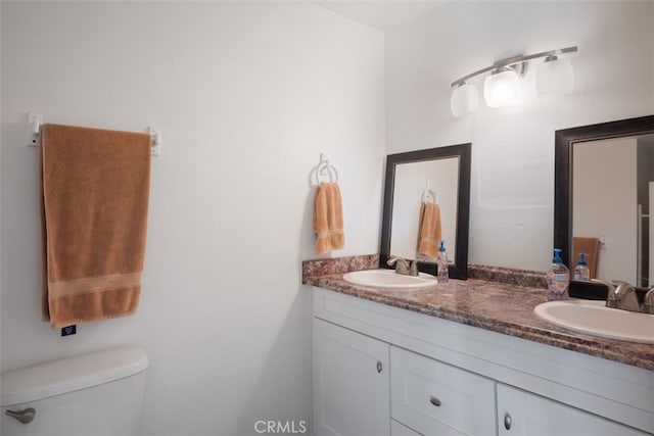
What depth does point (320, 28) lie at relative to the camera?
1979mm

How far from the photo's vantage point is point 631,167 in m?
1.32

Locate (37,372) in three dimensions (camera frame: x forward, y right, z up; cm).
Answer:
(117, -96, -51)

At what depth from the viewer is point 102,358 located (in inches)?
50.2

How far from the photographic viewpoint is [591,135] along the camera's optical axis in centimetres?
141

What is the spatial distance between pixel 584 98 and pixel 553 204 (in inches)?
17.6

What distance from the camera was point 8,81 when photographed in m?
1.21

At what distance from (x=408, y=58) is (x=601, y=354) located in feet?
6.00

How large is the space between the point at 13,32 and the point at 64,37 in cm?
14

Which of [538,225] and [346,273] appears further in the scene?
[346,273]

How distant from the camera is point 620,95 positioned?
4.48ft

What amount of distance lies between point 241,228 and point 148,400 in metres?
0.81

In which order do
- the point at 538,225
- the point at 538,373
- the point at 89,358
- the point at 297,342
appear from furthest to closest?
the point at 297,342
the point at 538,225
the point at 89,358
the point at 538,373

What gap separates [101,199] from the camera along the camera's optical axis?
1.31 m

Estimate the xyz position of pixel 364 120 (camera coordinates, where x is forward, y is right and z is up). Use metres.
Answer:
(2.18, 0.23, 0.60)

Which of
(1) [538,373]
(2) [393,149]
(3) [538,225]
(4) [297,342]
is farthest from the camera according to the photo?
(2) [393,149]

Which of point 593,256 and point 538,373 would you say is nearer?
point 538,373

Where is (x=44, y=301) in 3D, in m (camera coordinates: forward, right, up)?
(1.22, -0.98, -0.29)

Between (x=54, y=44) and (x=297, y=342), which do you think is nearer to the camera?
(x=54, y=44)

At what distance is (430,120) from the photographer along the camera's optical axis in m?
2.03

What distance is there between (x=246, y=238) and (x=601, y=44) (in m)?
1.71

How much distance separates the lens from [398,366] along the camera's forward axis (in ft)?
4.66

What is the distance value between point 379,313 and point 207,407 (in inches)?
35.0
